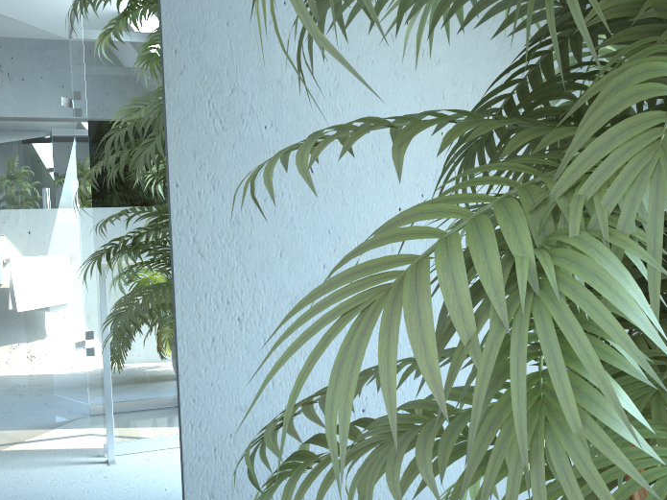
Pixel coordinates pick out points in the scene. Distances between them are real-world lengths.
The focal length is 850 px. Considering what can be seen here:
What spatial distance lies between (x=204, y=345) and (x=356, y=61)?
67 centimetres

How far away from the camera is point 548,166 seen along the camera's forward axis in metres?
0.98

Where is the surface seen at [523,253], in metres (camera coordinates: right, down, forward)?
(0.12, 0.00, 0.52)

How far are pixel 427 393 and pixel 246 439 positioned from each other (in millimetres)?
410

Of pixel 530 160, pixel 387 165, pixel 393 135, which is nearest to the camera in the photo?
pixel 530 160

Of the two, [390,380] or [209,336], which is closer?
[390,380]

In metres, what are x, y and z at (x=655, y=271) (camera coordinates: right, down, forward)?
(0.21, 0.01, 0.53)

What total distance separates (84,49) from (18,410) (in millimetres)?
682

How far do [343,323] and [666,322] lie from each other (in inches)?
13.7

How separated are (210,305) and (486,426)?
1249 mm

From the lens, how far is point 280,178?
1.75m

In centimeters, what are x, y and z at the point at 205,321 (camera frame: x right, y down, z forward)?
(-25, 14, 170)

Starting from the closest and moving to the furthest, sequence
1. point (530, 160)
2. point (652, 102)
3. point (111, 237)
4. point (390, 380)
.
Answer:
1. point (390, 380)
2. point (530, 160)
3. point (652, 102)
4. point (111, 237)

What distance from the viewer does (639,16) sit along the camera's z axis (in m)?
0.72

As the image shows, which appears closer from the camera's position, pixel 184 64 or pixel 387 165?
pixel 184 64

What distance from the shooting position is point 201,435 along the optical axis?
1699 mm

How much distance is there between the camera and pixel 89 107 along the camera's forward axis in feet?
5.40

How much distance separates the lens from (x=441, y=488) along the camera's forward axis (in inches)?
73.7

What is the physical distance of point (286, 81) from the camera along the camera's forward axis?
1754 mm

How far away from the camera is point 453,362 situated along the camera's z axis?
1.64ft

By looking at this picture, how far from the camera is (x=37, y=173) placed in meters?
1.62

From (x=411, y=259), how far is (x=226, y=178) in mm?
1200

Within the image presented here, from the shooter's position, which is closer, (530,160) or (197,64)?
(530,160)
